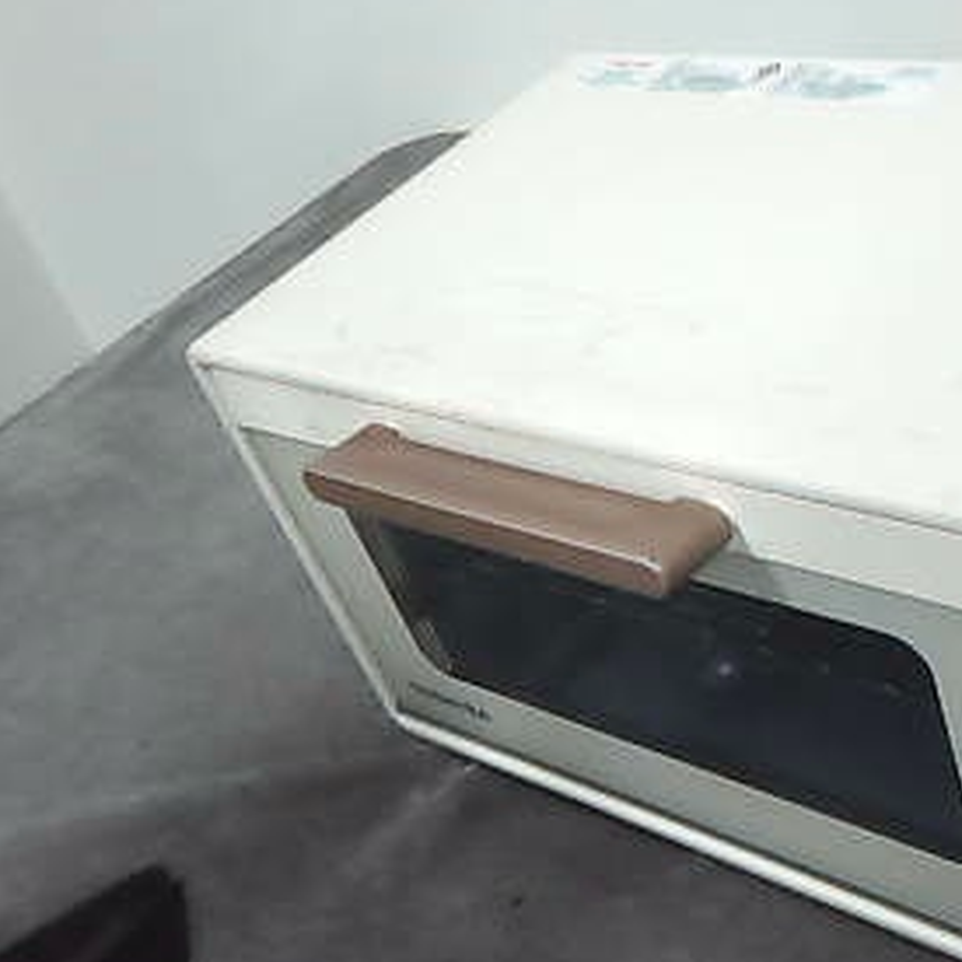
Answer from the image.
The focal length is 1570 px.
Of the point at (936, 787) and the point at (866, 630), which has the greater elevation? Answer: point at (866, 630)
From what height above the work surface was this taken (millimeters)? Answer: 416
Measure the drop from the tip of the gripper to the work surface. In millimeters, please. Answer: 320
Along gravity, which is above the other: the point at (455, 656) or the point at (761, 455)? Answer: point at (761, 455)
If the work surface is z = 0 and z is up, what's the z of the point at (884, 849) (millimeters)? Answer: 57
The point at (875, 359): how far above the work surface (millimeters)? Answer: 203
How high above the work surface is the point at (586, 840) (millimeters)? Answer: 0
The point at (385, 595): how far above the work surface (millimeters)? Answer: 98
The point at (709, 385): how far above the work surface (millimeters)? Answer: 203
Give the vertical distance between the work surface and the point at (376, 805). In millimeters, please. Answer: 0
